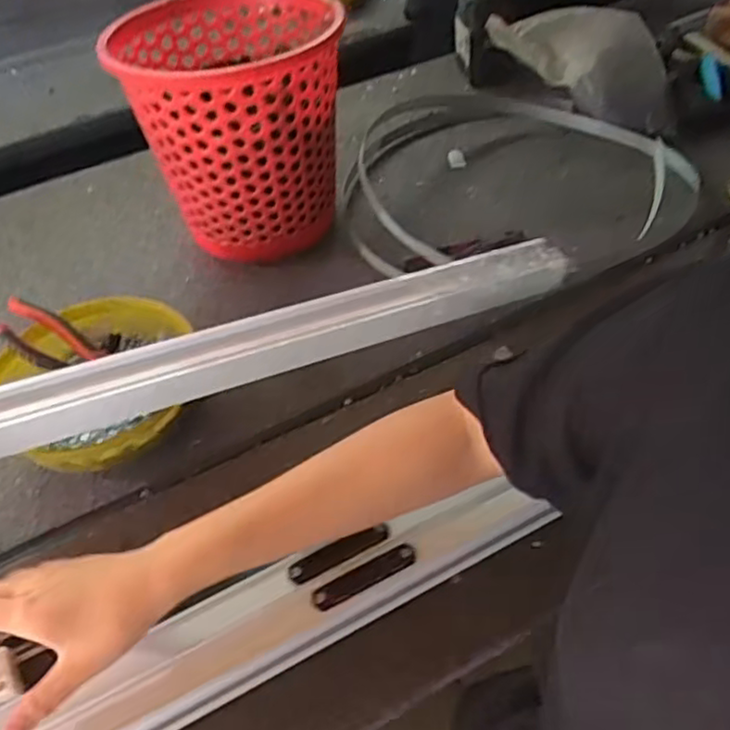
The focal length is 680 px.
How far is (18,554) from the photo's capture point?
0.568 m

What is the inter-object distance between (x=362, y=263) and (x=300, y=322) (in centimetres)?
22.1

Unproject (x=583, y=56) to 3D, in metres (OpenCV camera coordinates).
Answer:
(0.285, -0.403, 0.886)

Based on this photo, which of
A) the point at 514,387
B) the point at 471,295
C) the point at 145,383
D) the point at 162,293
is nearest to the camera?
the point at 514,387

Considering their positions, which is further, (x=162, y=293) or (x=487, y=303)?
(x=162, y=293)

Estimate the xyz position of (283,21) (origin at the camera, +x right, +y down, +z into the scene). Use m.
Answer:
(-0.095, -0.401, 0.791)

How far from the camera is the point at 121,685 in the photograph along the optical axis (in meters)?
0.455

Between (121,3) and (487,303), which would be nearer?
(487,303)

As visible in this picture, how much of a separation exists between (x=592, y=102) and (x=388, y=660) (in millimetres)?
735

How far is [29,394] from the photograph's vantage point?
0.533m

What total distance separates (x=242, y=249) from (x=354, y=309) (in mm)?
225

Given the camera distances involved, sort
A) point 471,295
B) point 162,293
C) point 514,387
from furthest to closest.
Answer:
1. point 162,293
2. point 471,295
3. point 514,387

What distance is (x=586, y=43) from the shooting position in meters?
0.892

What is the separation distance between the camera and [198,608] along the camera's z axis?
0.487m

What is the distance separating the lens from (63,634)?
1.382ft

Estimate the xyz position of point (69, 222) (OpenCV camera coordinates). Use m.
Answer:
(-0.396, -0.191, 0.911)

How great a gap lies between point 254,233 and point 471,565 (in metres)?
0.429

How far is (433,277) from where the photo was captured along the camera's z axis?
646mm

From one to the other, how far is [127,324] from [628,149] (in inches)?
26.44

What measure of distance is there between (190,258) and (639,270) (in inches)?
20.16

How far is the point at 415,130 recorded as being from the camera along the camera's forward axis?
0.983m

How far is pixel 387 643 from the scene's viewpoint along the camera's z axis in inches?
19.67
